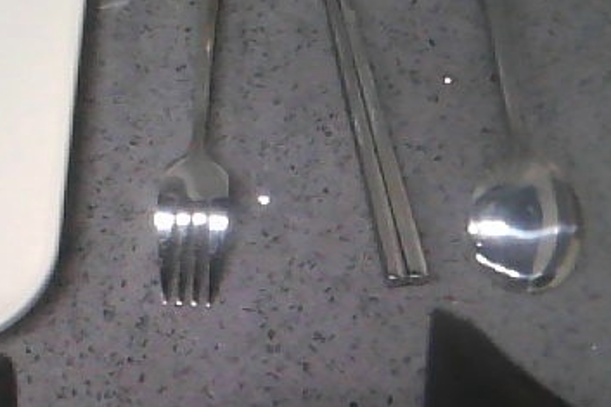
A gripper heading camera-left to come level with the spoon at [523, 212] halts here. Which error is this, overshot or stopped short?
Answer: Overshot
Which of the spoon at [523, 212] or the fork at [192, 191] would a right-to-left scan of the image pass over first?
Answer: The spoon
